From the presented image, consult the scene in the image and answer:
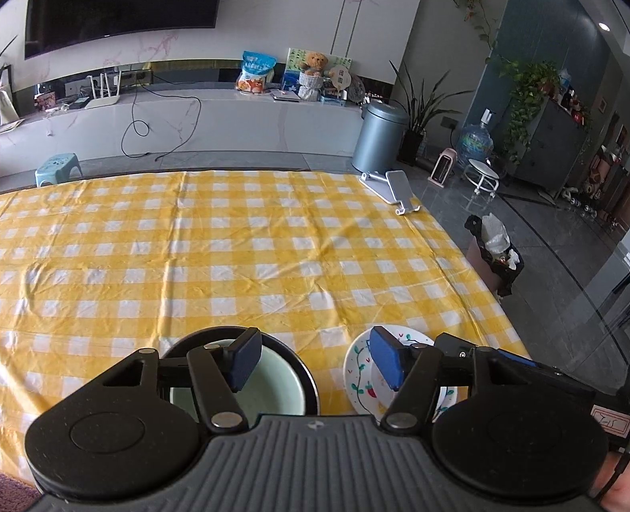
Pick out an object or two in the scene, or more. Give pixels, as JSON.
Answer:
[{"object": "bowls", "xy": [270, 379]}]

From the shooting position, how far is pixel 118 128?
3.862 ft

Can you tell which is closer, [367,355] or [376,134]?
[367,355]

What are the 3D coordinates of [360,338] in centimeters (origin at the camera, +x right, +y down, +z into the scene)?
(5.2, 9.3, 32.8)

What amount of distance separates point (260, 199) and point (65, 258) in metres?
0.35

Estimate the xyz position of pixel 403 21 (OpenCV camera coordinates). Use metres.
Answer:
(0.553, -1.469, 1.370)

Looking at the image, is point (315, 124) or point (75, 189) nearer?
point (75, 189)

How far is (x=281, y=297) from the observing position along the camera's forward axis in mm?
375

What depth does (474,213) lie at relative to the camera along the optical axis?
1.62 meters

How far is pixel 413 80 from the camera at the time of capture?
5.526 ft

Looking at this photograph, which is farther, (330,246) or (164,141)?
(164,141)

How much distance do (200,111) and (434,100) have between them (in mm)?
1413

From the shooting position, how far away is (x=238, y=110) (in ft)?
4.46

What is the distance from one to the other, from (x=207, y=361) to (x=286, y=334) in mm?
256

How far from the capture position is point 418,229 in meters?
0.56

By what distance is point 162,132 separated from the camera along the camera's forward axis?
1.30 meters

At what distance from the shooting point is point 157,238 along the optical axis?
0.40 metres

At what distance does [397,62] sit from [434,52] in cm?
30.5
